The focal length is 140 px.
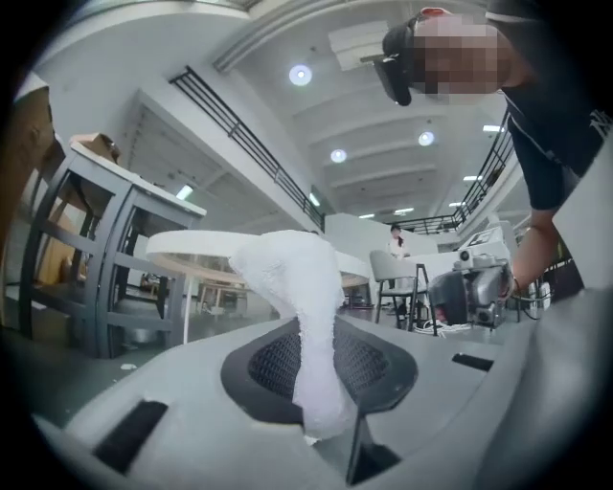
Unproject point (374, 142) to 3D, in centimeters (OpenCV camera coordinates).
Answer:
(276.5, -438.3, 514.7)

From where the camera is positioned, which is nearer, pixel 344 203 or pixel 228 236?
pixel 228 236

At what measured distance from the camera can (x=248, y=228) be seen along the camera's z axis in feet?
17.167

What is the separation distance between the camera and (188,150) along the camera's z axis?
206.8cm

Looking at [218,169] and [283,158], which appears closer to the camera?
[218,169]

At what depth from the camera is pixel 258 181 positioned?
284.6cm

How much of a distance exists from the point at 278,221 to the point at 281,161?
6.484 ft

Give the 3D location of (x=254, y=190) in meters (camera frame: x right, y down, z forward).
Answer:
(-1.225, -1.169, 2.949)

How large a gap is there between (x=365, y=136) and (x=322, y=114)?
6.508 ft

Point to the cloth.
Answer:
(293, 278)

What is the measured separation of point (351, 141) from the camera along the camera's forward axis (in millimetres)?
5311

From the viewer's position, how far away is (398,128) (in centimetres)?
433.0

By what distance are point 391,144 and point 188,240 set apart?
295.94 inches

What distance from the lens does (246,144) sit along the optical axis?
9.173 feet

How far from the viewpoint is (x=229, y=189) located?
325.3cm

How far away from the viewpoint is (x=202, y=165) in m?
2.465

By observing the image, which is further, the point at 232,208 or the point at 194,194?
the point at 232,208

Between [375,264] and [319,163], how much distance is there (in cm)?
687.0
